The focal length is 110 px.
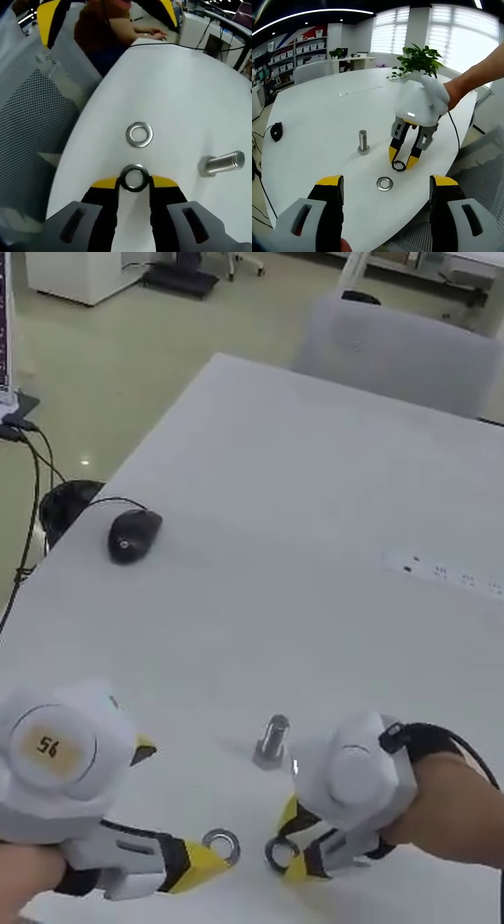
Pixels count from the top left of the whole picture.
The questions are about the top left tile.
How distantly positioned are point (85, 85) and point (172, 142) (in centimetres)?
18.2

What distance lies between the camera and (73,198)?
0.119 meters

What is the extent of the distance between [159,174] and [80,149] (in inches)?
4.46

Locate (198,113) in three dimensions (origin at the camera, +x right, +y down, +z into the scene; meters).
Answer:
(0.119, -0.022, 0.155)

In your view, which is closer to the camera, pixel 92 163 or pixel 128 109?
pixel 92 163

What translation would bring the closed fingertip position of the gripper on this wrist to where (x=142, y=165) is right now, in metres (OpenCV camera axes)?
(0.012, -0.015, 0.009)

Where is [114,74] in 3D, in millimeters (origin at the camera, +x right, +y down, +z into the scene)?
(-25, -106, 211)

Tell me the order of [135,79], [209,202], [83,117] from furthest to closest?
[135,79], [83,117], [209,202]

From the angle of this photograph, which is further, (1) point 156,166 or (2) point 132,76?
(2) point 132,76

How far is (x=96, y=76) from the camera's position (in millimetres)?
201

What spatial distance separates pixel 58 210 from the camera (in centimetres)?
11.0

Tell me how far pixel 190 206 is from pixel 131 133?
4.60 inches

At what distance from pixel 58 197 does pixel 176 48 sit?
444 millimetres

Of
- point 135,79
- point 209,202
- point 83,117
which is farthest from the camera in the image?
point 135,79

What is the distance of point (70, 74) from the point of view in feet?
0.547

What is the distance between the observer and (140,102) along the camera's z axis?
0.173m

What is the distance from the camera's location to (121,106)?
0.173 m

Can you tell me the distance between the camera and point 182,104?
0.165 metres

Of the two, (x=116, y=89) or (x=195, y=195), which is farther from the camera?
(x=116, y=89)

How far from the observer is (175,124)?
0.495 feet

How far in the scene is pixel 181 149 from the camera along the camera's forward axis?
0.135m

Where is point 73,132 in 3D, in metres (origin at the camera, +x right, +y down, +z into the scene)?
(-0.084, 0.009, 0.164)

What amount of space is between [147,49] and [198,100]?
195 mm

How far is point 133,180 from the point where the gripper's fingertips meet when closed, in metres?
0.003

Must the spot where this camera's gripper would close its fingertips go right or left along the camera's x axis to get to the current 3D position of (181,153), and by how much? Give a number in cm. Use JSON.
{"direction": "right", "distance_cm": 6.5}

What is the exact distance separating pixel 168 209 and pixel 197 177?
0.099m

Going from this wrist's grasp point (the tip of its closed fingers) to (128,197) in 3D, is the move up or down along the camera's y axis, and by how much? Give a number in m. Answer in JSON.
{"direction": "down", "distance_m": 0.023}
